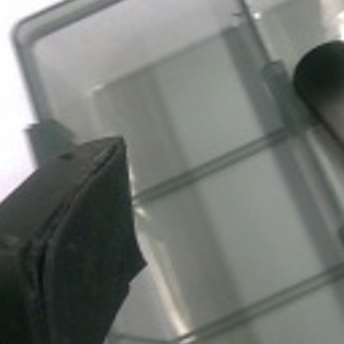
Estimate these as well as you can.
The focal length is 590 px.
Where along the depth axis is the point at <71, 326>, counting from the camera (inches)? I'd estimate 3.2 in.
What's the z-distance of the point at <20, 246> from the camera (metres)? Estimated at 0.074 m.
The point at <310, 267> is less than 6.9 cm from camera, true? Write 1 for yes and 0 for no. 0
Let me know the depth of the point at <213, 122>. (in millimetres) The camera is 198 mm from the point at <213, 122>.
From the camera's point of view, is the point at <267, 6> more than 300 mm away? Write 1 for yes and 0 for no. 0
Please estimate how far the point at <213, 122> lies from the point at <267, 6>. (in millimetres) Close to 47 mm.
